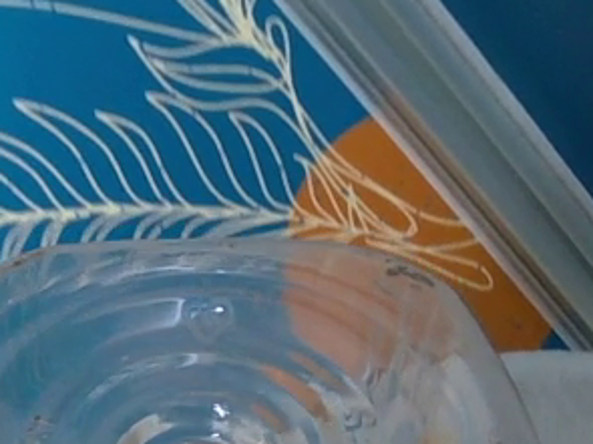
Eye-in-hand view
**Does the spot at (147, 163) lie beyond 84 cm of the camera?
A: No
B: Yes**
A

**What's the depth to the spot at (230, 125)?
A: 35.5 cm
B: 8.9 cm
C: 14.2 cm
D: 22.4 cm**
A

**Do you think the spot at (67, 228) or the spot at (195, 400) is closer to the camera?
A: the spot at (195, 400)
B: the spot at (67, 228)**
A

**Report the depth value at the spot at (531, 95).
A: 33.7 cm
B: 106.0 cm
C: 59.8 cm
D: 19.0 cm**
A

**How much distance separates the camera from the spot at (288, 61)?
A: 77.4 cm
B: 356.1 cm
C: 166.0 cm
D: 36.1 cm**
D

